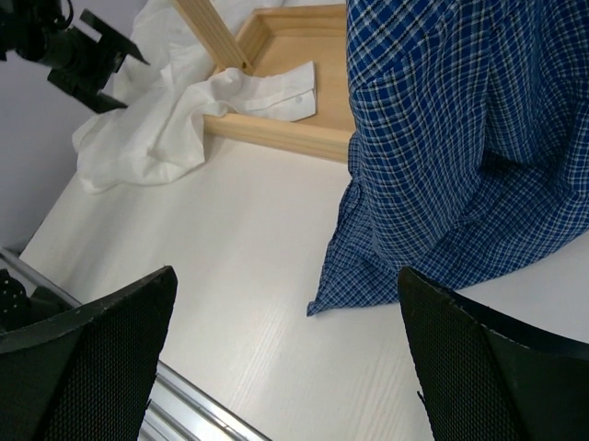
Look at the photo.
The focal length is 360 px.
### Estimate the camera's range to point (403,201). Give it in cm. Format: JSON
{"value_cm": 19.4}

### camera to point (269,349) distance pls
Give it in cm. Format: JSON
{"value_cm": 41.0}

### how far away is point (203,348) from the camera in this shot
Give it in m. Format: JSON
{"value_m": 0.445}

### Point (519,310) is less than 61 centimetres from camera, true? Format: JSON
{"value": true}

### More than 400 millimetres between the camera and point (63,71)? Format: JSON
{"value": true}

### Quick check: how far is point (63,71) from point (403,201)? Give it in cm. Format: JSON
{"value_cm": 60.2}

